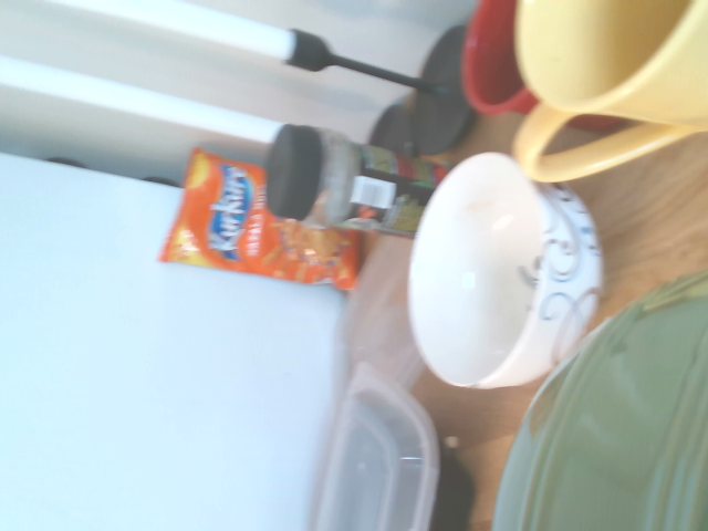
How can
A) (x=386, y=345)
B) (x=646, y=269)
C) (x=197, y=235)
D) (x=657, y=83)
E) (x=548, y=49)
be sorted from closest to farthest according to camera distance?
(x=657, y=83), (x=548, y=49), (x=646, y=269), (x=386, y=345), (x=197, y=235)

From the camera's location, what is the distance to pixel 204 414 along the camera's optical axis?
67.0 cm

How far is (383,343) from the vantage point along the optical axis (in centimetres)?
61.2

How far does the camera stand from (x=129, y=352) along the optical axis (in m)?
0.667

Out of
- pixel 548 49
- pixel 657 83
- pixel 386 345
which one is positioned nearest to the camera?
pixel 657 83

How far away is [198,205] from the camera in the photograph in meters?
0.682

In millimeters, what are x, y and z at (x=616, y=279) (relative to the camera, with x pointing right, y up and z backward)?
(144, -11, -372)

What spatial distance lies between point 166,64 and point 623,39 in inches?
17.62

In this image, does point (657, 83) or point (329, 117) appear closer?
point (657, 83)

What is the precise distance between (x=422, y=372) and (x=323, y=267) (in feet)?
0.614

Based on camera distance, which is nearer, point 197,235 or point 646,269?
point 646,269

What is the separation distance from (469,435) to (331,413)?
25.6cm

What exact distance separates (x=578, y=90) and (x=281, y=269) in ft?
1.498

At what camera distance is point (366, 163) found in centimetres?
45.3

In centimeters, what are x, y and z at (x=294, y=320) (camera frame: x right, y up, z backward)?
(-6.7, -6.7, -73.8)

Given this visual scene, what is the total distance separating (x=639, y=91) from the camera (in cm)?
23.5

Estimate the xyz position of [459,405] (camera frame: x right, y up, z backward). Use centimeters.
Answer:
(7.6, -10.7, -49.2)

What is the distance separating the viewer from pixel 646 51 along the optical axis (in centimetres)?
30.6

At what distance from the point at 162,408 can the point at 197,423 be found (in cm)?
3.7

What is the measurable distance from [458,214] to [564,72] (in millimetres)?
157

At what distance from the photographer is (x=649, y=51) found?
0.306 metres

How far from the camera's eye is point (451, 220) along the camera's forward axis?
0.438 metres
